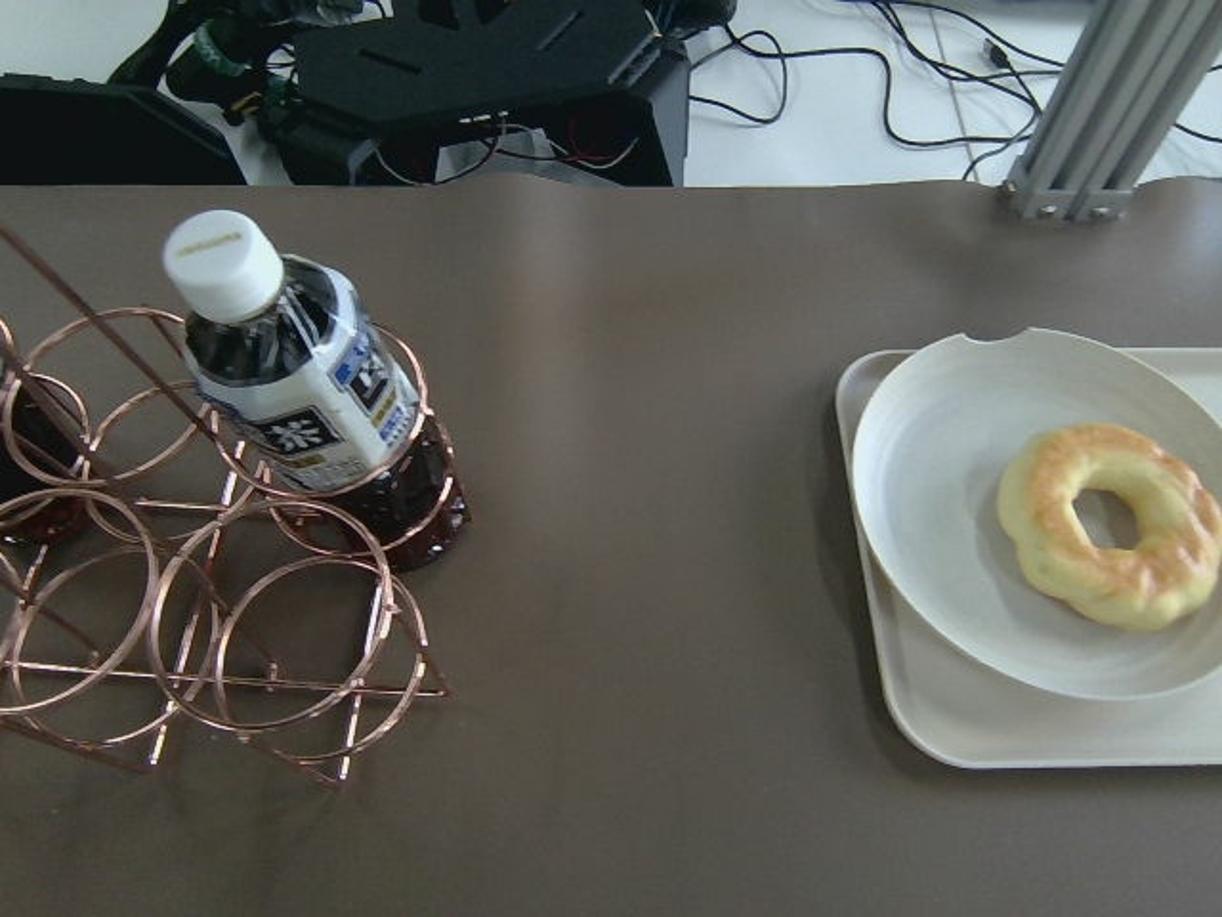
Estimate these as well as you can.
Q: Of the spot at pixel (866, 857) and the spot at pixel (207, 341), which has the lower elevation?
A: the spot at pixel (866, 857)
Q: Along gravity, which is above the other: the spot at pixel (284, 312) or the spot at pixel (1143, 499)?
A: the spot at pixel (284, 312)
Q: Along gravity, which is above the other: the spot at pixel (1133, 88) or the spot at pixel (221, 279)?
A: the spot at pixel (221, 279)
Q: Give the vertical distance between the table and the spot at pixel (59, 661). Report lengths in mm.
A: 0 millimeters
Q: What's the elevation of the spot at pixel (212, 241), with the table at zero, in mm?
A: 214 millimeters
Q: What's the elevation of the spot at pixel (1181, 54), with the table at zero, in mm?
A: 117 millimeters
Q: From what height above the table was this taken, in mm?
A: 416 millimeters
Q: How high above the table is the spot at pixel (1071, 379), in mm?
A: 16 millimeters
